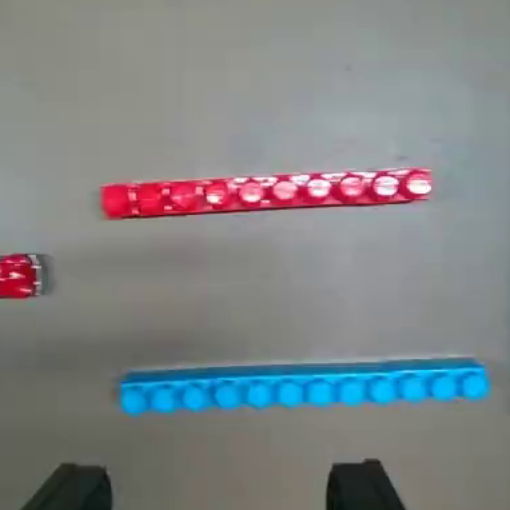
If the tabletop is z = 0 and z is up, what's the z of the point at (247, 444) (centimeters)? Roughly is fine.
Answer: 0
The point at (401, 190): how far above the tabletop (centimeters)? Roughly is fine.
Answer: 5
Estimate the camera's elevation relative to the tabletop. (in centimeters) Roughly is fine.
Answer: 54
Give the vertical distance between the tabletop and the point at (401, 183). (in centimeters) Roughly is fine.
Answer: 5
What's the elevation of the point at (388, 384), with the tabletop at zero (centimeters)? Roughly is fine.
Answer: 5
